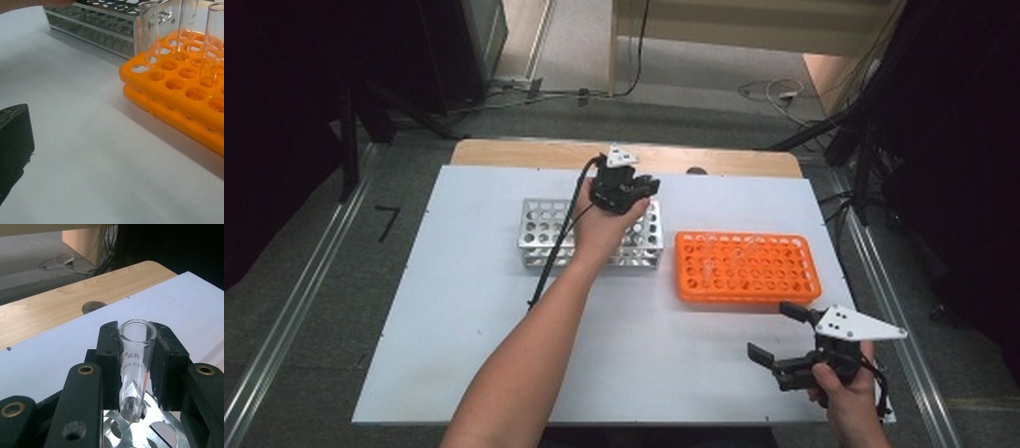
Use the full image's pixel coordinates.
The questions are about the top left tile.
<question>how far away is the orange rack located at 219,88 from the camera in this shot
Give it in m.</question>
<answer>About 0.182 m</answer>
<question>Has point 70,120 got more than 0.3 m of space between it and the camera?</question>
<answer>No</answer>
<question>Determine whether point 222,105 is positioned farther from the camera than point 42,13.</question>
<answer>No</answer>
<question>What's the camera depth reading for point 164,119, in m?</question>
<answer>About 0.211 m</answer>
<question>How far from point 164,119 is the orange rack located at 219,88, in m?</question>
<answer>About 0.060 m</answer>
